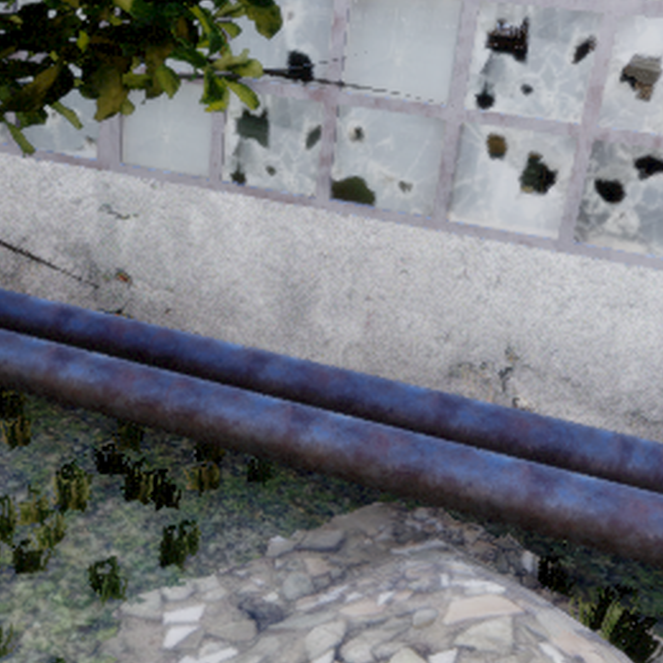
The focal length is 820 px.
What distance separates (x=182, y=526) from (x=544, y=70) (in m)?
14.6

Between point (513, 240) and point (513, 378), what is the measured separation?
60.6 inches

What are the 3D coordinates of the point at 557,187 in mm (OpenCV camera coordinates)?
(4901, -3219, 17910)

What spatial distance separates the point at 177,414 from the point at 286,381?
1249mm

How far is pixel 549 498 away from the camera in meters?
7.04

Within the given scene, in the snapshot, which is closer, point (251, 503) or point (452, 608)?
point (452, 608)

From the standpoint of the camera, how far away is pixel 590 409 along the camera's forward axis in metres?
8.91

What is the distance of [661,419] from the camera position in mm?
8723

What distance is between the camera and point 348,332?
9.44m

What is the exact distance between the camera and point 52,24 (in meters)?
2.57

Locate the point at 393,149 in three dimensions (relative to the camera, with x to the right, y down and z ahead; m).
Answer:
(0.81, -2.47, 10.78)

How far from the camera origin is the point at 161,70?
3.14 meters

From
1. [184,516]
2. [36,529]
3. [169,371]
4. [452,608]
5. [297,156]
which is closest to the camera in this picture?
[452,608]

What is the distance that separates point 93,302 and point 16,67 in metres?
7.16

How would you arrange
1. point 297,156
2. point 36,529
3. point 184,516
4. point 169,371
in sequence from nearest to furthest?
point 36,529 → point 184,516 → point 169,371 → point 297,156

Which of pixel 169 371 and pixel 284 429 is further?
pixel 169 371

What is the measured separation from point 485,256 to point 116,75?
664 centimetres

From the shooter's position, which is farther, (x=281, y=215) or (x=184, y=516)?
(x=281, y=215)

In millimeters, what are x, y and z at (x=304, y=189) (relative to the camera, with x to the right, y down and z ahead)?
(-365, -1813, 10175)

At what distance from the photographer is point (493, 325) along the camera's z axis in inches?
350

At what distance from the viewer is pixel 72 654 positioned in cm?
644

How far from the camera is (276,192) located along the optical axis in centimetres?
912

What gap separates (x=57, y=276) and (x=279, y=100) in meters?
5.71
